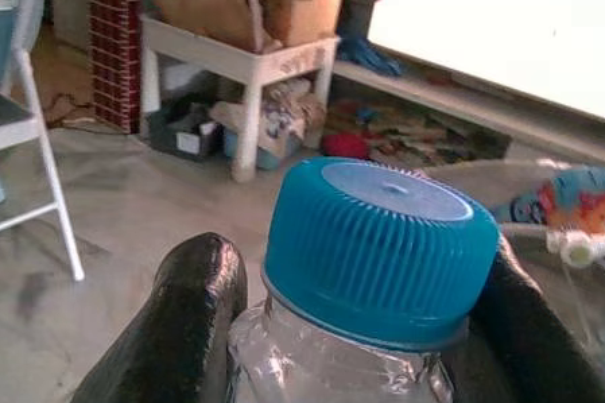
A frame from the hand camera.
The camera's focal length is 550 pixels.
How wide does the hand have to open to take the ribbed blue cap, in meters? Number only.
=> 0.028
